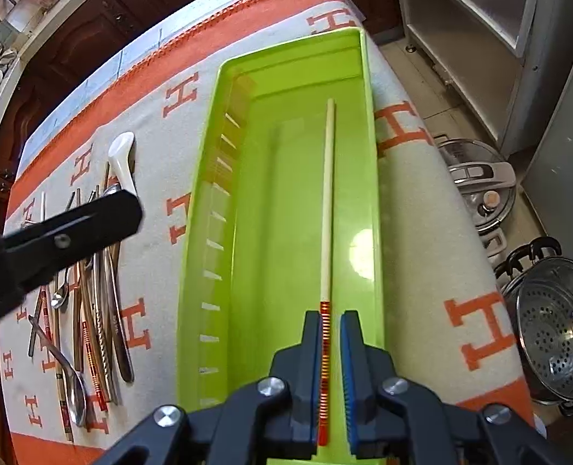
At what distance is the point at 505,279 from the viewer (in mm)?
597

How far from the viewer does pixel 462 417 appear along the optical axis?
6.3 centimetres

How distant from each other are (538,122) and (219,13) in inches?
26.22

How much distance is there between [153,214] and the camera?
0.286m

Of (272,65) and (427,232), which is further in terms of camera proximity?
(272,65)

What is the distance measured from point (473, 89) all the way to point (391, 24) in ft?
1.488

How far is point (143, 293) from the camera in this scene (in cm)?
26.4

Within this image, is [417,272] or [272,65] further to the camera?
[272,65]

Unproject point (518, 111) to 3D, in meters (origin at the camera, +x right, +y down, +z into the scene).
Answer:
(0.468, -0.255, 0.534)

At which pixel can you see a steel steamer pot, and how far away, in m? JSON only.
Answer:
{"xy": [566, 332], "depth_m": 0.423}

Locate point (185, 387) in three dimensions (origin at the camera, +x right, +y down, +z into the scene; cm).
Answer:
(-6.1, 8.9, 17.4)

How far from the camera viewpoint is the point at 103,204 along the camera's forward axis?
0.365 ft

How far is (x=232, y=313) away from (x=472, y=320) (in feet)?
0.500

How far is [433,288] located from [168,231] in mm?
210

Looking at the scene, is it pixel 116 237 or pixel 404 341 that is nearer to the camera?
pixel 116 237

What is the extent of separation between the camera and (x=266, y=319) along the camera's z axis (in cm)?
21.1

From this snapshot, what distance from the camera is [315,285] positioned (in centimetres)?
20.4

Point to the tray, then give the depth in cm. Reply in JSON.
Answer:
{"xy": [218, 196], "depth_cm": 22.8}

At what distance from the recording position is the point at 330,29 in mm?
275
